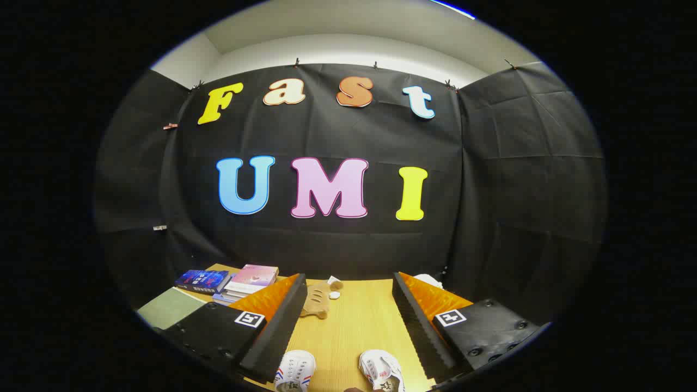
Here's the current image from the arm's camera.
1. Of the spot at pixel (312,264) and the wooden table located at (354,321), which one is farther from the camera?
The spot at pixel (312,264).
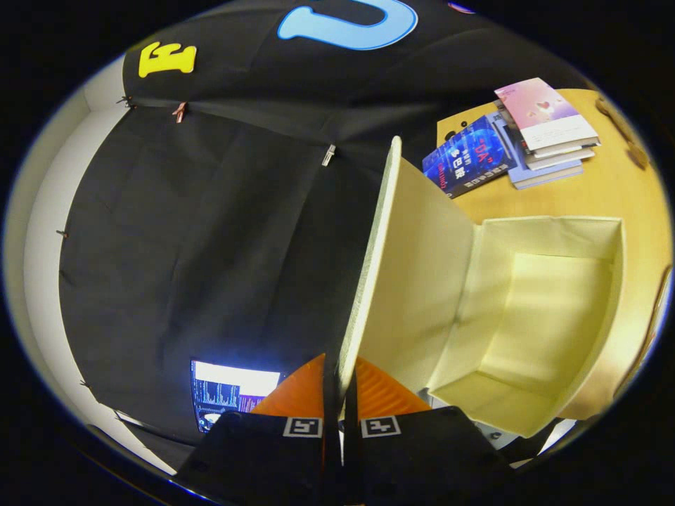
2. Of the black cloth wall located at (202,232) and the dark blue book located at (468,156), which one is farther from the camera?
The black cloth wall.
